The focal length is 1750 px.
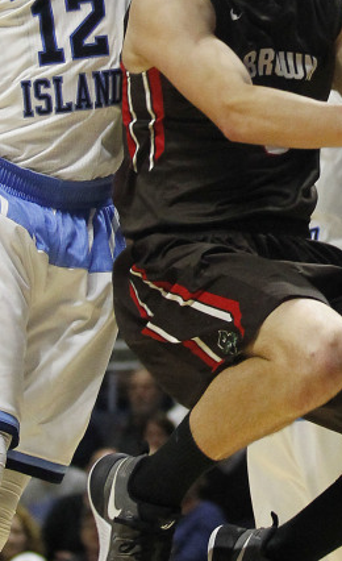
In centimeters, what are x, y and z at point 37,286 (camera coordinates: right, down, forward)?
(-37, 2, 483)

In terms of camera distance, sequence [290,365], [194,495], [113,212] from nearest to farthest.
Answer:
[290,365] < [113,212] < [194,495]

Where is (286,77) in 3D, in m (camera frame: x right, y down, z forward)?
(0.31, -0.55, 4.72)

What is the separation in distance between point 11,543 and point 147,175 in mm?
5389

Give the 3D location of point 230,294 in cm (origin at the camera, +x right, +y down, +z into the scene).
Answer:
(15, 3, 439)

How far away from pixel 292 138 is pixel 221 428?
2.60 feet

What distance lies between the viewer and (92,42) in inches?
194

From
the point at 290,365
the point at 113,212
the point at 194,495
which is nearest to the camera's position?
the point at 290,365

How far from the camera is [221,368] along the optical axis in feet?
14.6

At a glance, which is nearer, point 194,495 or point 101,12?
point 101,12

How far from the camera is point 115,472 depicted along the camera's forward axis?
482 centimetres

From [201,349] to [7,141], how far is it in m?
0.88

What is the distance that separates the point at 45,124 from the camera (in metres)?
4.88

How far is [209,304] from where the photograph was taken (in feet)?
14.5

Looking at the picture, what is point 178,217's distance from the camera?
463 centimetres

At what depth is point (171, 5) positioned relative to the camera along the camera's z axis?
4.44 meters

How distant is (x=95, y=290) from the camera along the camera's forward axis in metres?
4.93

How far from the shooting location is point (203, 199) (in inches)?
183

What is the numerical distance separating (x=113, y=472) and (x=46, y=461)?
203 mm

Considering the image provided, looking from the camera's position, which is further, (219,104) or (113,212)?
(113,212)

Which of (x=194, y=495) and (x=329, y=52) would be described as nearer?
(x=329, y=52)

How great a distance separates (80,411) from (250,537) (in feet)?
2.16

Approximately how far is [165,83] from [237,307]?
678 mm
